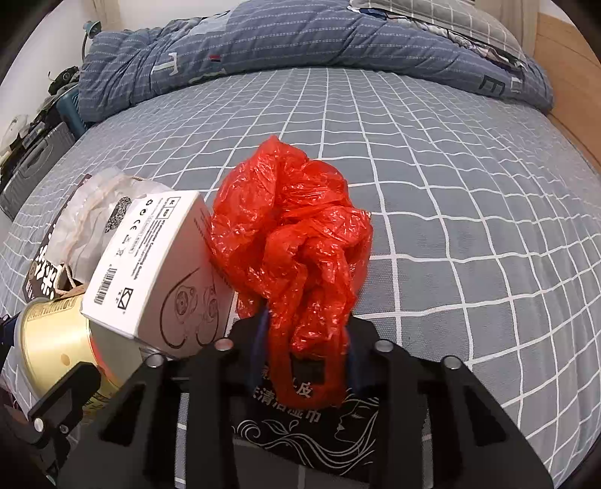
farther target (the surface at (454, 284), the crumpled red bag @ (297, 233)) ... the surface at (454, 284)
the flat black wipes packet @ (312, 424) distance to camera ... 8.7 cm
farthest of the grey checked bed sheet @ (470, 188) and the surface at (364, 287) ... the grey checked bed sheet @ (470, 188)
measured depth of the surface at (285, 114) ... 30.9 cm
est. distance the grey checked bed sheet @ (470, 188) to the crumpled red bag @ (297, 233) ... 19.9 cm
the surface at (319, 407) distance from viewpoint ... 8.6 cm
